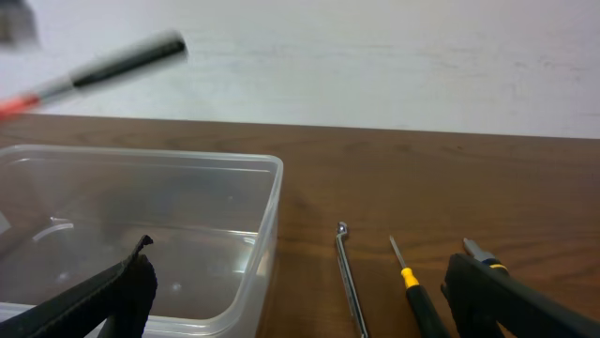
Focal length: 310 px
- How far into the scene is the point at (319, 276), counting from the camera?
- Roughly 30.5 centimetres.
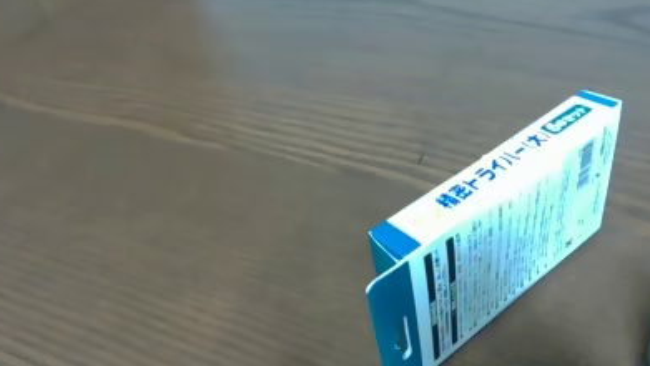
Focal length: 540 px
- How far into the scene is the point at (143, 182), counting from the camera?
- Roughly 36.5 centimetres.
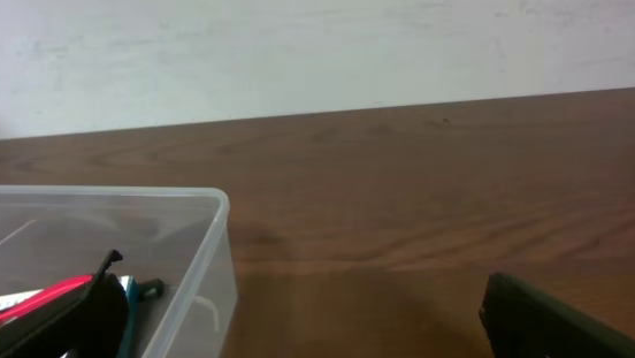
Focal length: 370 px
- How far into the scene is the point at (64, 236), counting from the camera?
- Roughly 33.1 centimetres.
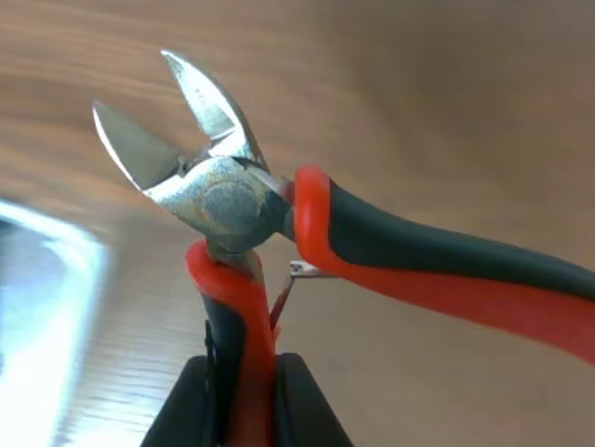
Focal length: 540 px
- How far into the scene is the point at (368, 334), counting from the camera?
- Roughly 34.8 centimetres.
